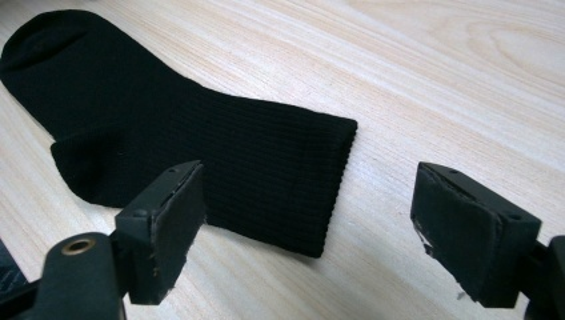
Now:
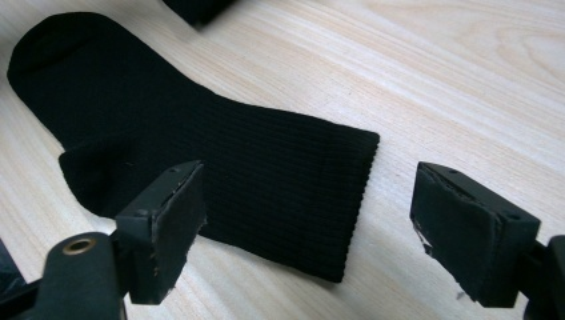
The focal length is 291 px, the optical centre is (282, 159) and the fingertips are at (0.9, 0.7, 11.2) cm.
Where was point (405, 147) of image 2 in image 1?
[382, 133]
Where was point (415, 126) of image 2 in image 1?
[391, 113]
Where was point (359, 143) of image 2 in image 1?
[338, 129]
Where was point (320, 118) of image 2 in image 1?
[302, 107]
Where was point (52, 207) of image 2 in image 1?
[44, 196]
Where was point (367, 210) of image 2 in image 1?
[345, 191]
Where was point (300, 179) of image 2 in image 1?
[282, 164]
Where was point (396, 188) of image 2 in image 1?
[373, 171]
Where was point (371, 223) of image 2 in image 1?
[349, 203]
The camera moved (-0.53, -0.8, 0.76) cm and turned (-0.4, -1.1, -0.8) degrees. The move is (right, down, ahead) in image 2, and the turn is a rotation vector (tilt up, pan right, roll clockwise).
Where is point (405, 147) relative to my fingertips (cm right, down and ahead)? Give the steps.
Match in image 1: (382, 133)
Lens distortion: small
Corrected for the turn = (382, 133) rotated by (0.4, 1.1, 0.8) degrees = (389, 132)
Shift in x = 389 - 405 = -16 px
Pixels from centre = 389 - 282 = 107 px
Depth = (focal length * move right - pixels from centre * move ahead) / shift = (291 * (-0.53) - 107 * 0.76) / (-16) = (-154.23 - 81.32) / (-16) = -235.55 / (-16) = 14.7 cm
Right of the camera = (x - centre x) * depth / focal length = (405 - 282) * 14.7 / 291 = 6.2 cm
Down from the camera = (y - centre y) * depth / focal length = (147 - 159) * 14.7 / 291 = -0.6 cm
From the fingertips = (right, down, depth) - fingertips = (6.2, -0.6, 14.7) - (0.9, 0.7, 11.2) = (5.3, -1.3, 3.5) cm
Would the fingertips close on that exact spot? no
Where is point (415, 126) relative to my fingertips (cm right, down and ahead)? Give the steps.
Match in image 1: (391, 113)
Lens distortion: small
Corrected for the turn = (391, 113) rotated by (0.4, 1.1, 0.8) degrees = (398, 112)
Shift in x = 398 - 415 = -17 px
Pixels from centre = 398 - 282 = 116 px
Depth = (focal length * move right - pixels from centre * move ahead) / shift = (291 * (-0.53) - 116 * 0.76) / (-17) = (-154.23 - 88.16) / (-17) = -242.39 / (-17) = 14.3 cm
Right of the camera = (x - centre x) * depth / focal length = (415 - 282) * 14.3 / 291 = 6.5 cm
Down from the camera = (y - centre y) * depth / focal length = (126 - 159) * 14.3 / 291 = -1.6 cm
From the fingertips = (right, down, depth) - fingertips = (6.5, -1.6, 14.3) - (0.9, 0.7, 11.2) = (5.6, -2.3, 3.1) cm
Would the fingertips close on that exact spot? no
